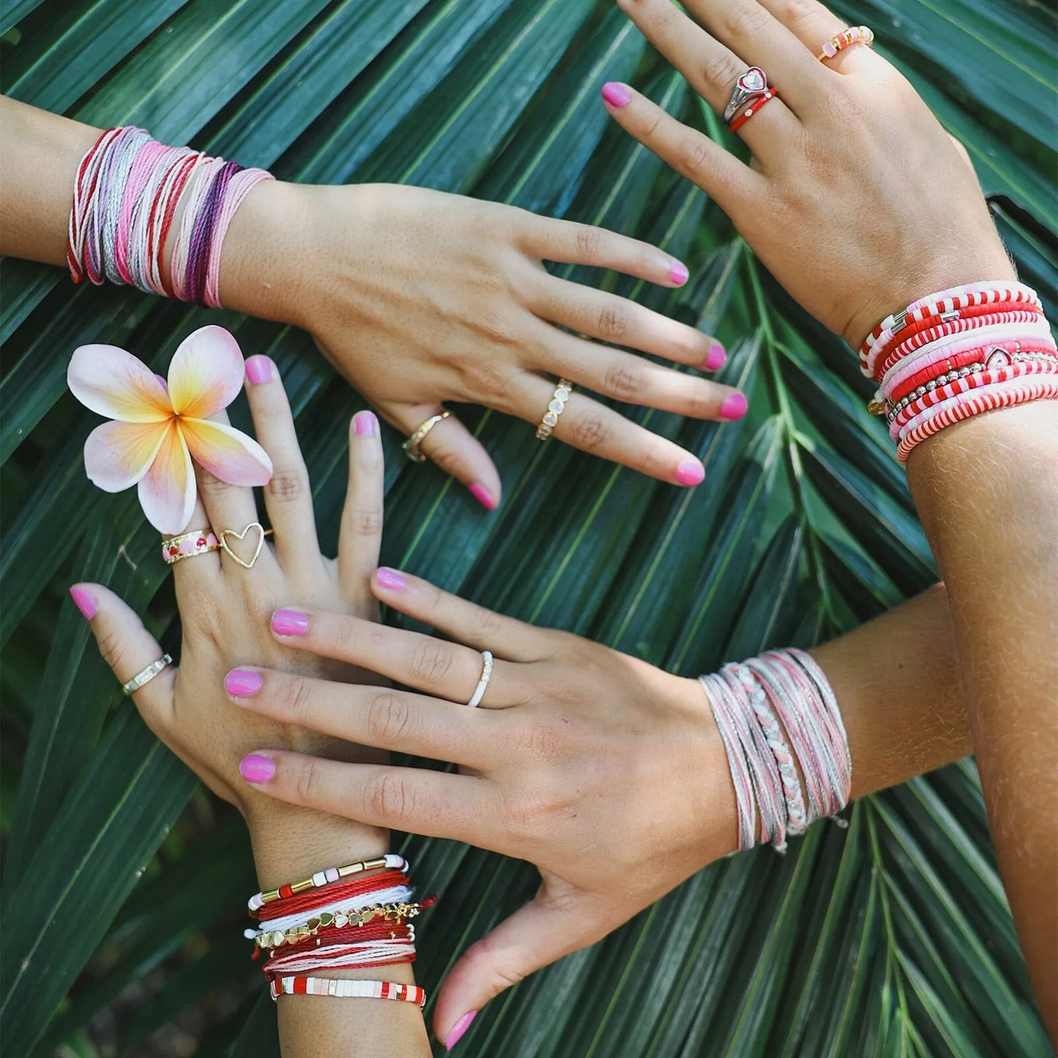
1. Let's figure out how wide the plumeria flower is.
6.1 cm
